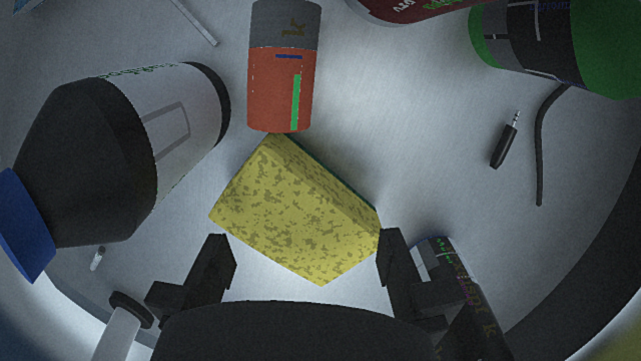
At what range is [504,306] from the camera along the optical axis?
10.70 inches

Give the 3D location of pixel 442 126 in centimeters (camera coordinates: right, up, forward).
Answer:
(7.8, 3.4, 13.3)

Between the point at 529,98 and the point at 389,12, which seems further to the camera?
the point at 529,98

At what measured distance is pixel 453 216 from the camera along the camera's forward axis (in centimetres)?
16.8

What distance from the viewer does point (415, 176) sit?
15.1 centimetres

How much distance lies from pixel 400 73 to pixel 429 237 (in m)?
0.13

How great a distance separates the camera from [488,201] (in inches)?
6.38

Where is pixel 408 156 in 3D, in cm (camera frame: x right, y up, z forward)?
(5.7, 1.5, 14.4)

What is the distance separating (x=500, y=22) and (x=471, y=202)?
0.445 feet

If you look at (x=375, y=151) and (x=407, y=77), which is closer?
(x=407, y=77)

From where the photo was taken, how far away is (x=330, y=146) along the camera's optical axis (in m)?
0.14

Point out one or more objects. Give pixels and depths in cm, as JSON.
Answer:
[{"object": "pencil", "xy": [97, 258], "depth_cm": 19.5}, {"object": "battery", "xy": [281, 64], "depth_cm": 8.8}, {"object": "sponge", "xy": [297, 212], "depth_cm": 11.8}, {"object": "bottle", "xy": [106, 157], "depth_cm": 4.3}, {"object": "can", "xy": [476, 315], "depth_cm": 10.4}, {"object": "plug", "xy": [504, 142], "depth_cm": 12.8}]

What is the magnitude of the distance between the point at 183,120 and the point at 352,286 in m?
0.20

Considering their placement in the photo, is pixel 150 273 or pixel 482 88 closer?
pixel 482 88

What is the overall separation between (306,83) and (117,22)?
15.1 centimetres

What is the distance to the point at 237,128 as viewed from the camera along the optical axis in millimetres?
134

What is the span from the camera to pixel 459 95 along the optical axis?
123 mm

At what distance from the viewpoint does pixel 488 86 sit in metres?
0.12
